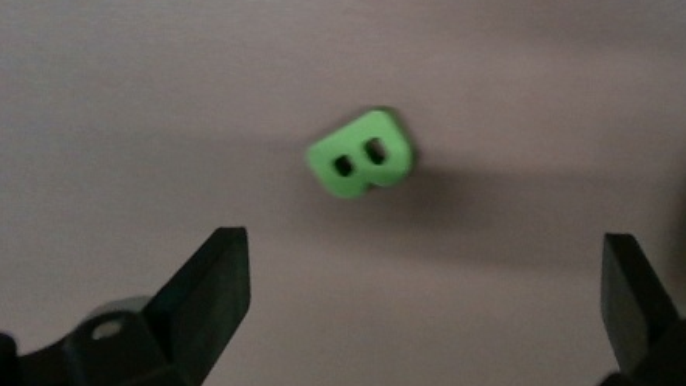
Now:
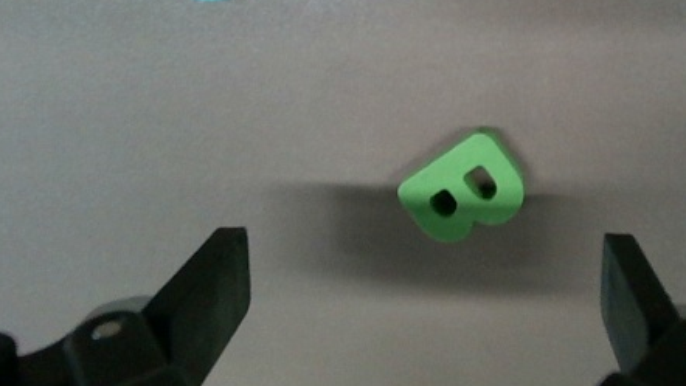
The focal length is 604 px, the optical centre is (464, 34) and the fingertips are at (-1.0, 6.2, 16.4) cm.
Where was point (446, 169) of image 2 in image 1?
[347, 138]
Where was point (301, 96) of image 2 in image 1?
[232, 69]
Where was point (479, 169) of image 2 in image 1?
[375, 140]
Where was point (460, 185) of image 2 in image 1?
[358, 151]
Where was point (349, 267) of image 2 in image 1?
[256, 213]
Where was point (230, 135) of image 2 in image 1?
[166, 97]
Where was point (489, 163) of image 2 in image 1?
[384, 136]
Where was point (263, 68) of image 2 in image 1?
[201, 43]
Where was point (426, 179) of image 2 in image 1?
[329, 144]
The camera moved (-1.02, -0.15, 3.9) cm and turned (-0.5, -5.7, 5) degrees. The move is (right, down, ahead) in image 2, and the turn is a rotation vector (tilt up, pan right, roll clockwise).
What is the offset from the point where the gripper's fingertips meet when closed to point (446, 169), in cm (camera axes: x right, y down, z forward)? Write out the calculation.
In image 1: (347, 138)
Lens distortion: small
Without the rotation = (347, 138) rotated by (0.5, 5.7, -5) degrees = (418, 138)
Parallax in y = 138 - 169 = -31 px
Pixels from centre = 138 - 34 = 104 px
Depth = (focal length × move down - pixels from centre × move ahead) / parallax = (604 × (-0.15) - 104 × 3.9) / (-31) = (-90.6 - 405.6) / (-31) = -496.2 / (-31) = 16.0 cm
Right of the camera = (x - centre x) × depth / focal length = (446 - 464) × 16.0 / 604 = -0.5 cm
Down from the camera = (y - centre y) × depth / focal length = (169 - 34) × 16.0 / 604 = 3.6 cm
From the fingertips = (right, down, depth) - fingertips = (-0.5, 3.6, 16.0) - (-1.0, 6.2, 16.4) = (0.5, -2.6, -0.4) cm
Between the fingers? no
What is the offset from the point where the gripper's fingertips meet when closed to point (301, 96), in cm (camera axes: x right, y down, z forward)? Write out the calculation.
In image 1: (232, 69)
Lens distortion: small
Without the rotation = (232, 69) rotated by (0.5, 5.7, -5) degrees = (302, 80)
Parallax in y = 80 - 96 = -16 px
Pixels from centre = 80 - 34 = 46 px
Depth = (focal length × move down - pixels from centre × move ahead) / parallax = (604 × (-0.15) - 46 × 3.9) / (-16) = (-90.6 - 179.4) / (-16) = -270 / (-16) = 16.9 cm
Right of the camera = (x - centre x) × depth / focal length = (301 - 464) × 16.9 / 604 = -4.6 cm
Down from the camera = (y - centre y) × depth / focal length = (96 - 34) × 16.9 / 604 = 1.7 cm
From the fingertips = (right, down, depth) - fingertips = (-4.6, 1.7, 16.9) - (-1.0, 6.2, 16.4) = (-3.6, -4.5, 0.5) cm
Between the fingers? no
